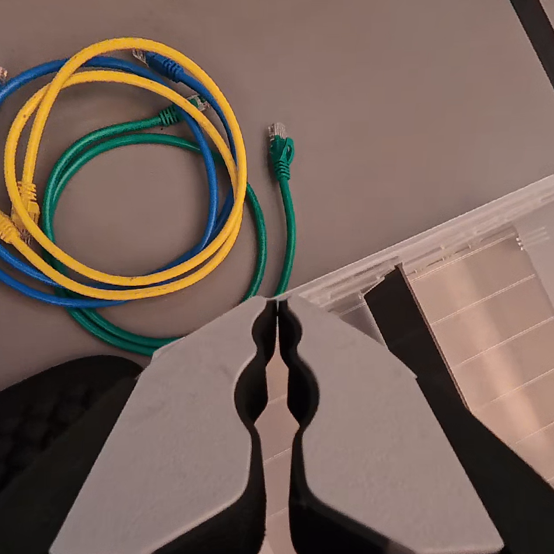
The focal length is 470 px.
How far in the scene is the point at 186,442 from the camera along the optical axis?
0.079 meters

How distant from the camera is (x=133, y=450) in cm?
7.8

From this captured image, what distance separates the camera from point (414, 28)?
0.382m

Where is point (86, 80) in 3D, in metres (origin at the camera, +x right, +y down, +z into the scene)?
(-0.121, -0.121, 0.317)

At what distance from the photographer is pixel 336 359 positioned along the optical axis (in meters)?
0.100

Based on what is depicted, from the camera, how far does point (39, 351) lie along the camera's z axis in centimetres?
30.5

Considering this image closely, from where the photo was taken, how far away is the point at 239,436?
8.0 centimetres

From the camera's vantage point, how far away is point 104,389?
287 millimetres

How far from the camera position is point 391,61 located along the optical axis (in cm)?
37.5

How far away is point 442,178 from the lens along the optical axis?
0.361 meters

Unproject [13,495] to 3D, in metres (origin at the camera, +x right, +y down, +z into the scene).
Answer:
(-0.041, 0.034, 0.070)

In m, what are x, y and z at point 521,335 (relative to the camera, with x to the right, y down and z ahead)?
(0.181, 0.046, 0.342)
